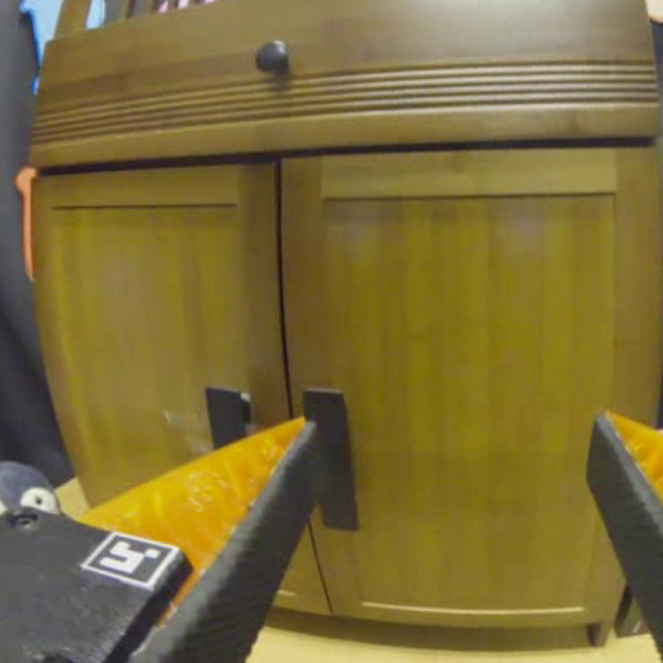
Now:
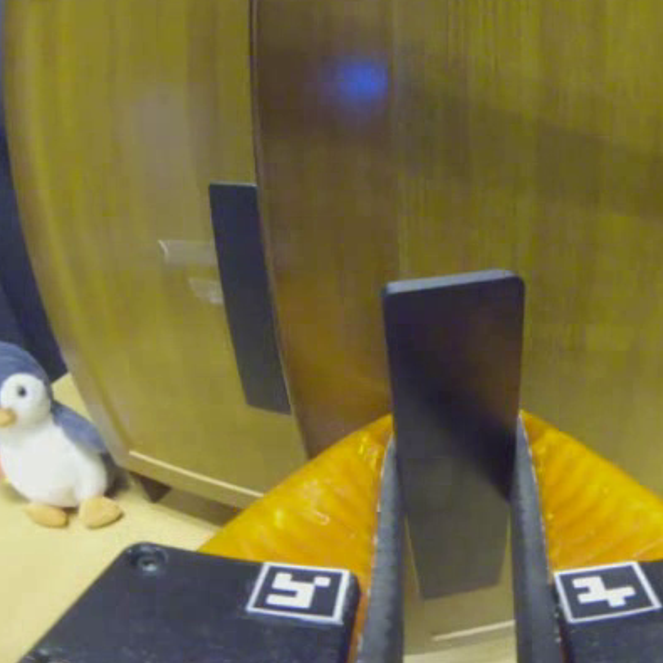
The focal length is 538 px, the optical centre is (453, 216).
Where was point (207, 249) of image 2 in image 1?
[201, 420]
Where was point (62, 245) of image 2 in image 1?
[84, 404]
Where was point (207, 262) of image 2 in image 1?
[201, 429]
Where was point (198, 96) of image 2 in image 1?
[190, 322]
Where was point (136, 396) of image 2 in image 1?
hidden
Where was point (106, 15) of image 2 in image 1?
[118, 252]
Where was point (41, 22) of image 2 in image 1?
[63, 242]
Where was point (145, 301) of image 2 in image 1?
[149, 448]
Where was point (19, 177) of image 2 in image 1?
[48, 351]
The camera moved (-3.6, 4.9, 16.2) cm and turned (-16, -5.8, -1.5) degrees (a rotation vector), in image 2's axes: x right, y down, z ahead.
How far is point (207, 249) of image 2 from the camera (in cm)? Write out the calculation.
Match in image 1: (201, 420)
Lens distortion: too large to triangulate
Estimated depth: about 28.2 cm
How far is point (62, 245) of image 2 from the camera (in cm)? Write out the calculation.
Match in image 1: (84, 404)
Lens distortion: too large to triangulate
Estimated depth: about 30.8 cm
